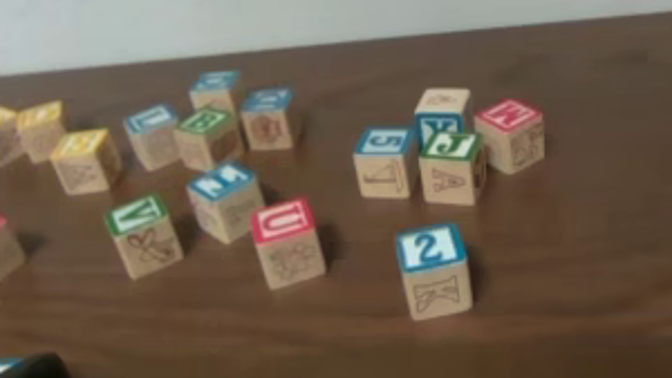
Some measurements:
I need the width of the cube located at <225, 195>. ~3.9 centimeters
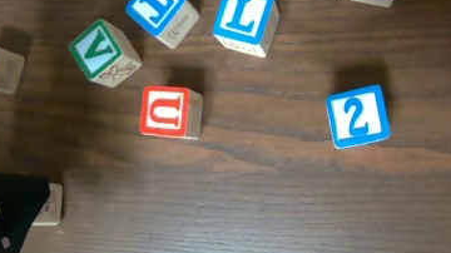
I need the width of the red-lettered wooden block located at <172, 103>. ~3.7 centimeters
